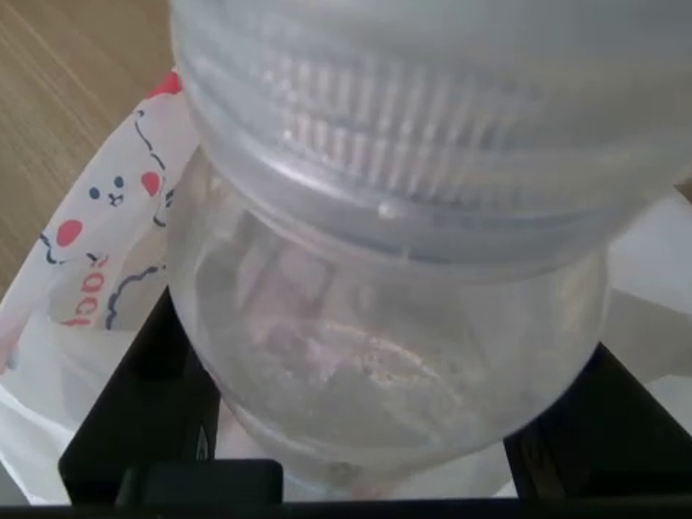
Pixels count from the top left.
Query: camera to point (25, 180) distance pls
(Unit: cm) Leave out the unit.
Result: 28.5
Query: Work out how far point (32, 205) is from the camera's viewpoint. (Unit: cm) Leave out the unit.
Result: 27.7
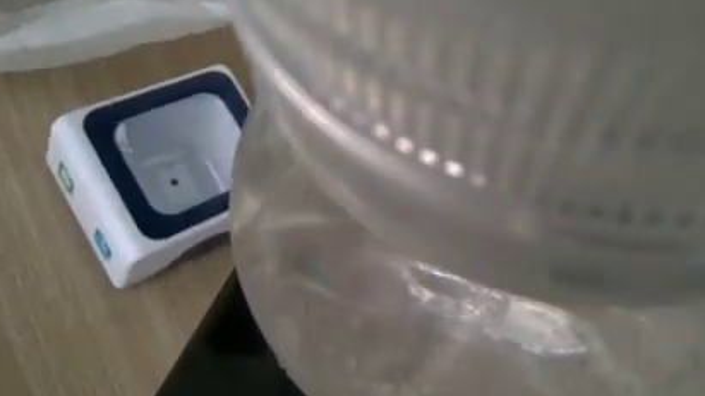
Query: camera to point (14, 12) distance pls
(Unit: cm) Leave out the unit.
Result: 38.7
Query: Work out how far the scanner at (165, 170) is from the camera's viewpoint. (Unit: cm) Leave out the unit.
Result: 33.3
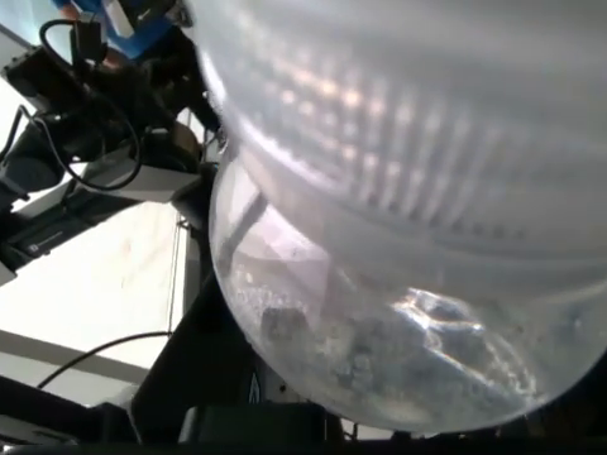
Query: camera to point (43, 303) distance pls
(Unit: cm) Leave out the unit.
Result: 151.2
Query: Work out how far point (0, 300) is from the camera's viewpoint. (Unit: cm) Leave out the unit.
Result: 146.1
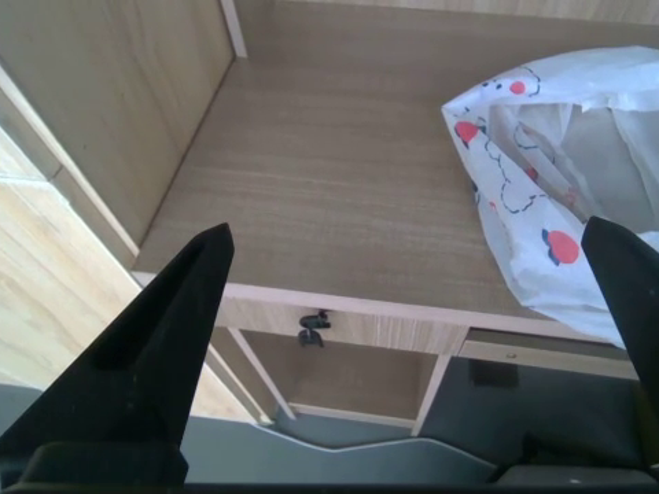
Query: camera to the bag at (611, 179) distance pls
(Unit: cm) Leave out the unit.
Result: 44.8
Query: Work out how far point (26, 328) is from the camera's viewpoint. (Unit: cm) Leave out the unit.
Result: 62.0
